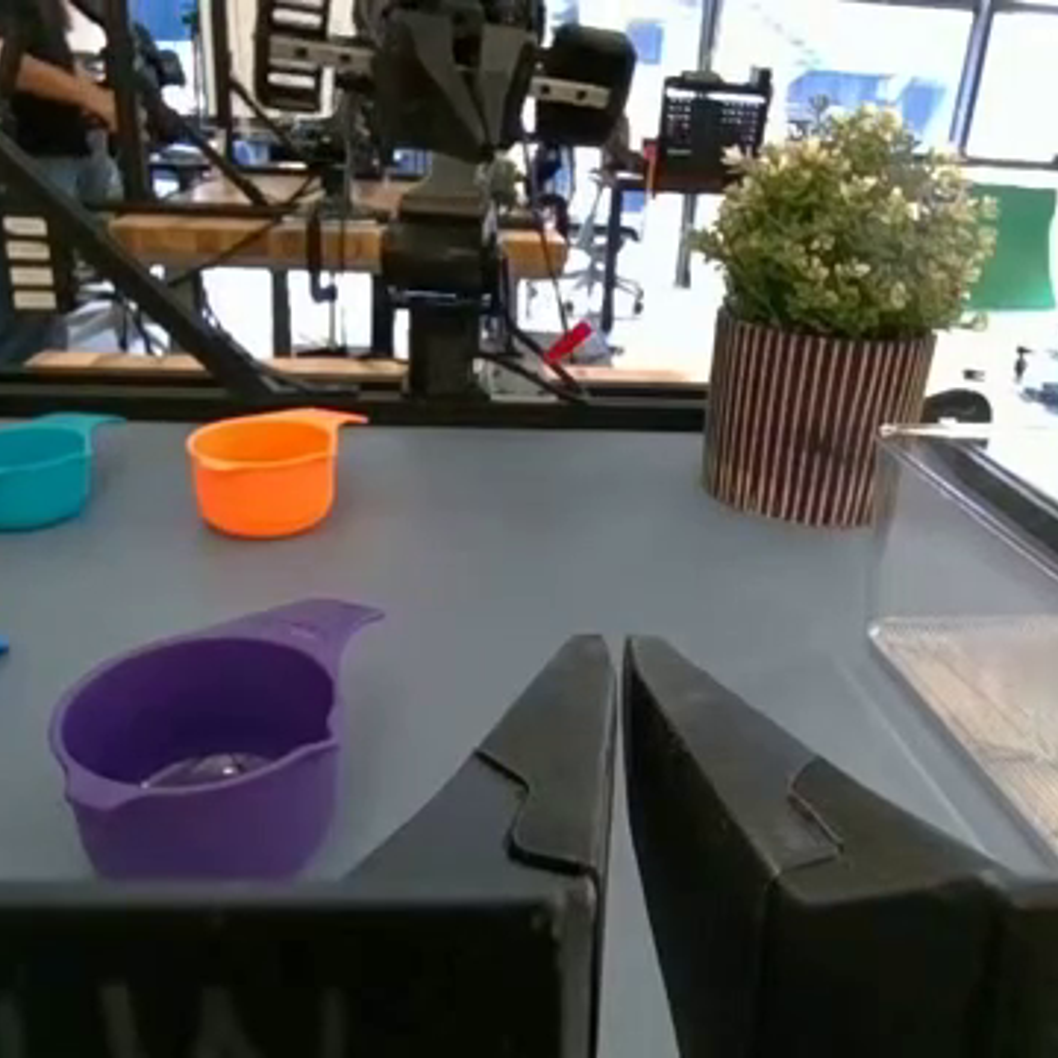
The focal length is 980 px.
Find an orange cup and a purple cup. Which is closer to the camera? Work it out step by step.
Orange cup: at (251, 509), depth: about 50.4 cm
Purple cup: at (227, 692), depth: about 32.2 cm
Comparison: 32.2 < 50.4
Closer to the camera: purple cup
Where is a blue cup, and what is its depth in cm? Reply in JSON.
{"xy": [16, 465], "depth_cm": 53.3}
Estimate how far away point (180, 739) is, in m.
0.321
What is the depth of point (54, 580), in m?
0.459
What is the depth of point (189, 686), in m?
0.315
